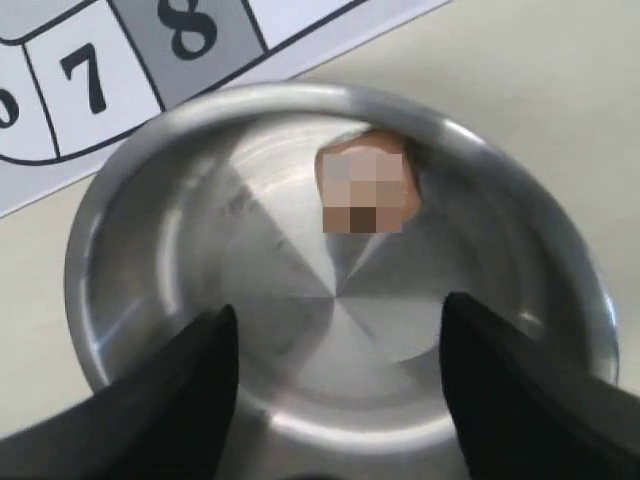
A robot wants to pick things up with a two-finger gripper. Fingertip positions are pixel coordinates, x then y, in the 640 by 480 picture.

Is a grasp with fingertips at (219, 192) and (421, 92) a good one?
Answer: No

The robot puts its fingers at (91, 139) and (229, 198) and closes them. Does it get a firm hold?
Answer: Yes

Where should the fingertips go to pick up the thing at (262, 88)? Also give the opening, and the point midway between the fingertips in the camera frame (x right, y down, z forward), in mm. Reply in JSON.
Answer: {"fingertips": [[282, 34], [316, 245]], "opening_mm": 72, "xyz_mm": [-6, -24, 166]}

